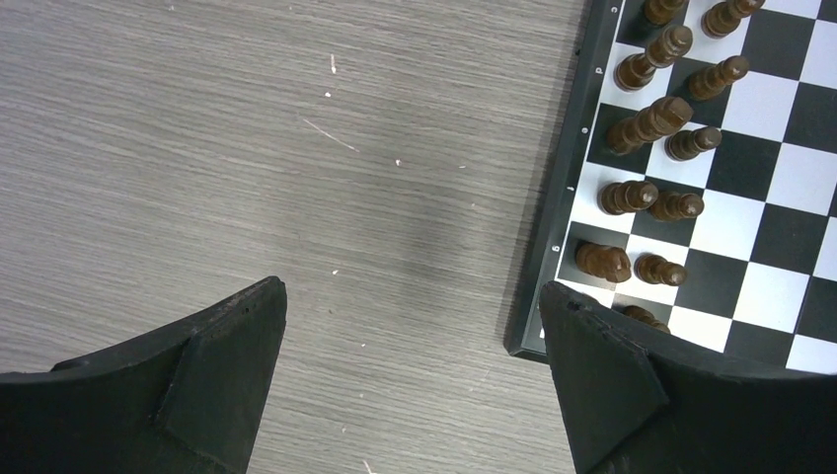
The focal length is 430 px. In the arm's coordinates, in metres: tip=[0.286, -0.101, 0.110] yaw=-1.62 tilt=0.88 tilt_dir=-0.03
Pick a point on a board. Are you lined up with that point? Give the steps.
Board: pixel (751, 306)
Where the gripper would land, going straight down: (416, 271)
Offset right in the picture ~ 0.176 m
Offset up in the picture ~ -0.016 m
Picture right, in the arm's axes = (cos(yaw), sin(yaw)) = (cos(-1.62), sin(-1.62)) = (-0.049, -0.999)
Picture up, in the arm's axes = (-sin(yaw), cos(yaw)) = (0.999, -0.049)
Move = offset right * picture right + offset up * picture up = 0.176 * (-0.049, -0.999) + (-0.016) * (0.999, -0.049) = (-0.025, -0.175) m
Goal = tip + move = (0.286, -0.101) + (-0.025, -0.175) = (0.261, -0.276) m
Distance to move = sqrt((-0.025)**2 + (-0.175)**2) = 0.177 m
Lined up (within 0.02 m)? 0.177 >= 0.02, so no
